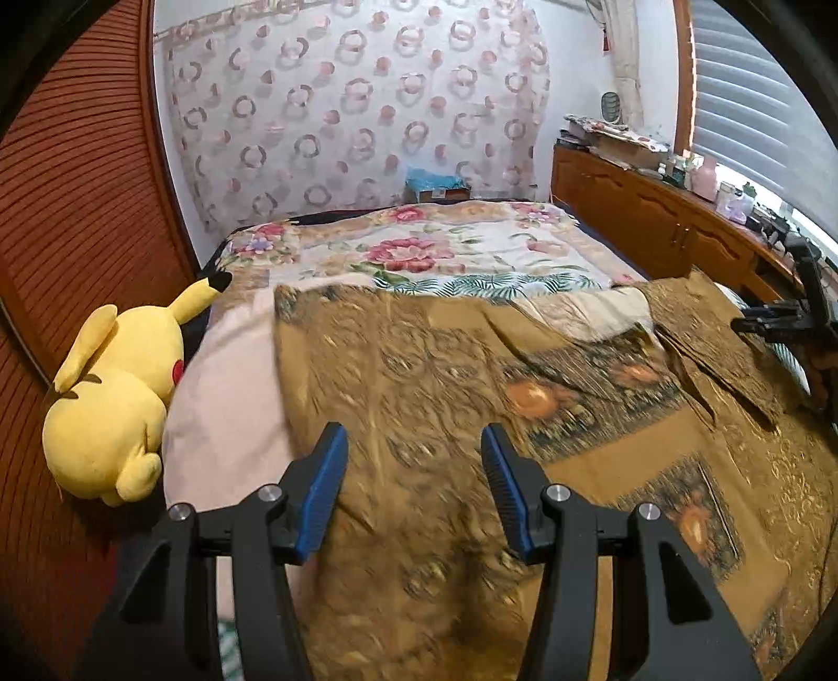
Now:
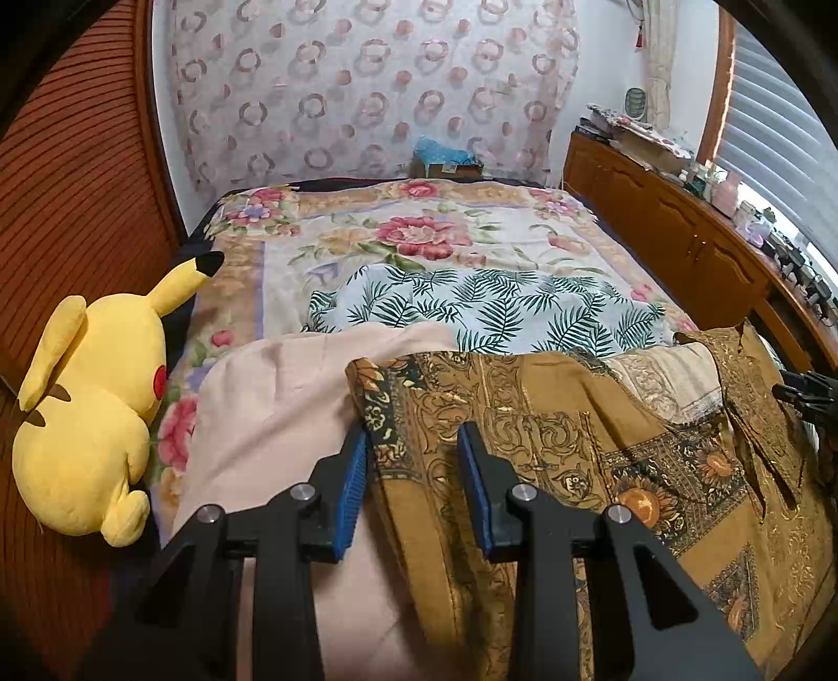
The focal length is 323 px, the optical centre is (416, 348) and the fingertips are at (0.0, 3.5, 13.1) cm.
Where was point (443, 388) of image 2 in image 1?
[348, 305]
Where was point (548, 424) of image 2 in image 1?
[443, 334]
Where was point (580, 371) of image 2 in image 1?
[481, 304]
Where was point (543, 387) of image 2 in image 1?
[445, 315]
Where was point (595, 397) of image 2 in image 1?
[493, 320]
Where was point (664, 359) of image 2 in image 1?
[580, 296]
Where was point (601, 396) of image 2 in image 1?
[499, 320]
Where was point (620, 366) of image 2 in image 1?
[526, 301]
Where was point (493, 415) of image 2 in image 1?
[390, 323]
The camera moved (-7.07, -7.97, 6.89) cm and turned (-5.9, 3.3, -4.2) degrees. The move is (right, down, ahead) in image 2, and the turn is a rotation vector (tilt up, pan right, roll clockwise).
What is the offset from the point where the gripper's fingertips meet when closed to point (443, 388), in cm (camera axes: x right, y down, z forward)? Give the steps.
In image 1: (348, 305)
Lens distortion: small
Without the rotation = (348, 305) rotated by (5.9, -3.3, 4.2) degrees = (331, 264)
Parallax in y = 264 - 388 = -124 px
Pixels from centre = 264 - 348 = -84 px
Depth = (focal length · move down - pixels from centre · move ahead) / parallax = (323 · (-7.97) - (-84) · 6.89) / (-124) = (-2574.31 - (-578.76)) / (-124) = -1995.55 / (-124) = 16.1 cm
Right of the camera = (x - centre x) · depth / focal length = (443 - 416) · 16.1 / 323 = 1.3 cm
Down from the camera = (y - centre y) · depth / focal length = (388 - 348) · 16.1 / 323 = 2.0 cm
From the fingertips = (right, down, depth) - fingertips = (1.3, 2.0, 16.1) - (0.0, 3.5, 13.1) = (1.3, -1.5, 3.0) cm
Between the fingers? no
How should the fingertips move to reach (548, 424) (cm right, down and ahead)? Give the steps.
In image 1: (443, 334)
Lens distortion: too large to triangulate
Depth by eye ≈ 17.8 cm
Right of the camera ≈ 7.9 cm
Down from the camera ≈ 4.5 cm
From the fingertips = (right, down, depth) - fingertips = (7.9, 4.5, 17.8) - (0.0, 3.5, 13.1) = (7.9, 1.0, 4.7) cm
Between the fingers? no
